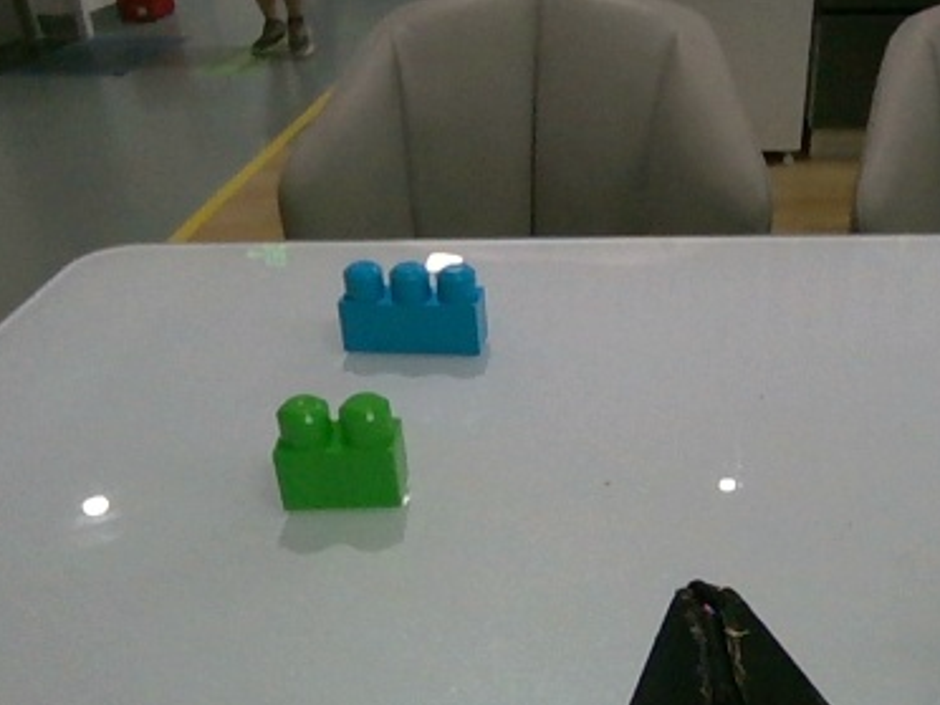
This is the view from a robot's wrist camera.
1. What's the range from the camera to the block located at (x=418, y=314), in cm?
That's 67.4 cm.
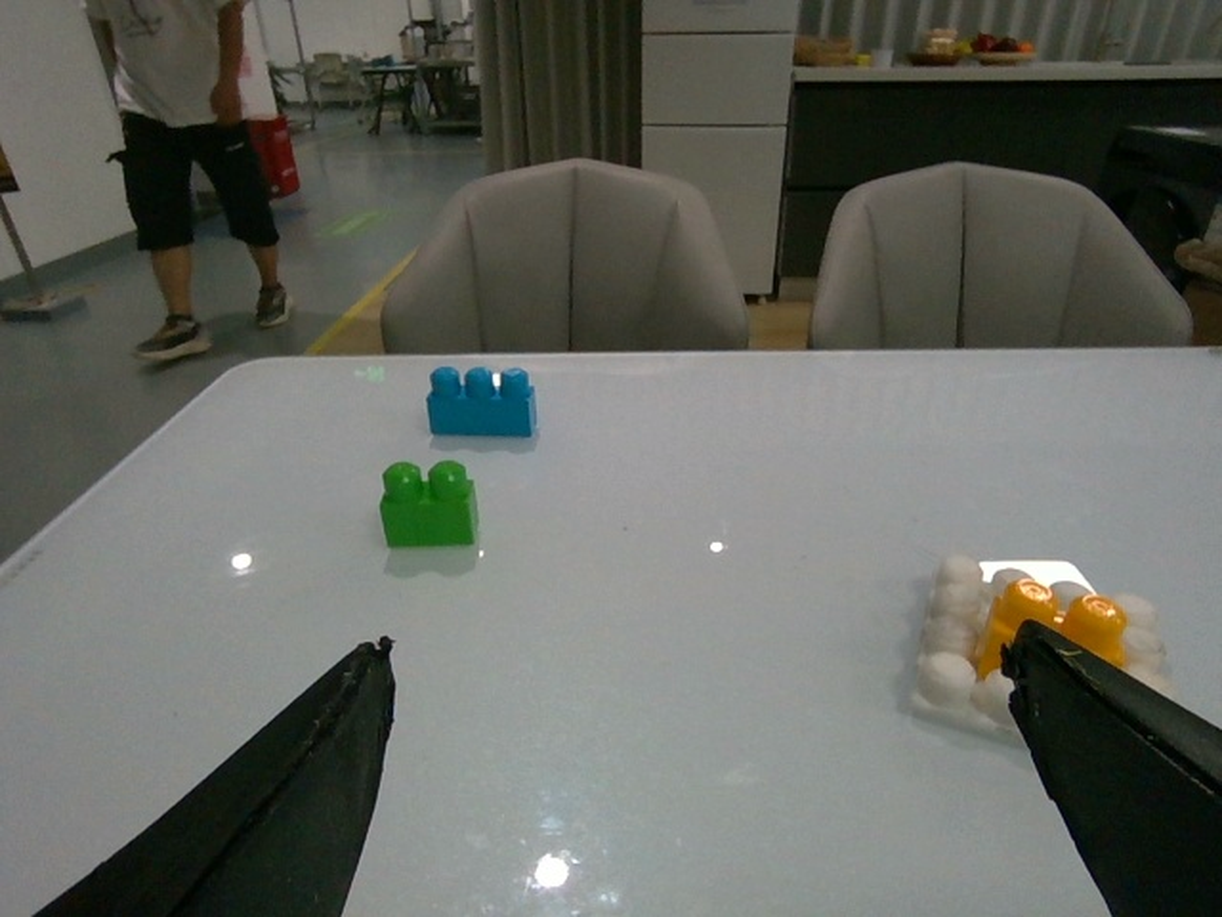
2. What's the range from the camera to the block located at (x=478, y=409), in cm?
That's 69.2 cm.
